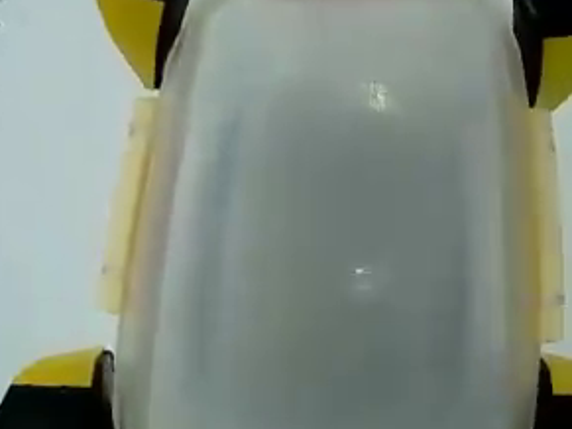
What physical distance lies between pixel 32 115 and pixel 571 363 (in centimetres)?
27.7

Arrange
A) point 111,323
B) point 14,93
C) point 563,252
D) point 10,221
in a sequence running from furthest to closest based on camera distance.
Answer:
point 14,93
point 10,221
point 111,323
point 563,252

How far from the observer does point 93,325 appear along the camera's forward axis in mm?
178

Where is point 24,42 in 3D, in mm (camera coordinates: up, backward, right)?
(112, -232, -187)

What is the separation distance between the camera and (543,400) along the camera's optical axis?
0.244ft

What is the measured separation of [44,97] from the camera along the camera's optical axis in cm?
21.5

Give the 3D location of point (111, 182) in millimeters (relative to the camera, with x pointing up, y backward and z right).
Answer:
(14, -192, -86)

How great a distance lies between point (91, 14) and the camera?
224 mm

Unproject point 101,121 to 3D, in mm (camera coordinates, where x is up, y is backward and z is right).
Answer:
(47, -202, -99)

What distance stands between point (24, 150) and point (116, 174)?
7.5 centimetres

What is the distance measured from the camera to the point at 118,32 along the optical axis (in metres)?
0.099

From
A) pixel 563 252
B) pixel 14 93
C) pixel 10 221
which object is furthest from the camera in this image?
pixel 14 93

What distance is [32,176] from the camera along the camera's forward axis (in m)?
0.203

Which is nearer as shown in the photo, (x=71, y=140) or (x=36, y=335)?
(x=36, y=335)

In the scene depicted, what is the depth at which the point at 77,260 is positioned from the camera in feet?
0.611

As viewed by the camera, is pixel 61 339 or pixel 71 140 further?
pixel 71 140

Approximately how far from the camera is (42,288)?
0.612 feet

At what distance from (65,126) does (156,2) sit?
0.147 m

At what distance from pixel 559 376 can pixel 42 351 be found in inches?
8.52

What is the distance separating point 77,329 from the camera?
0.586 feet

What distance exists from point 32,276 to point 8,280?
0.066 ft

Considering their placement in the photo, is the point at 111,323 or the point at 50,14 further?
the point at 50,14

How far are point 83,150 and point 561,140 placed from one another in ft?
0.780
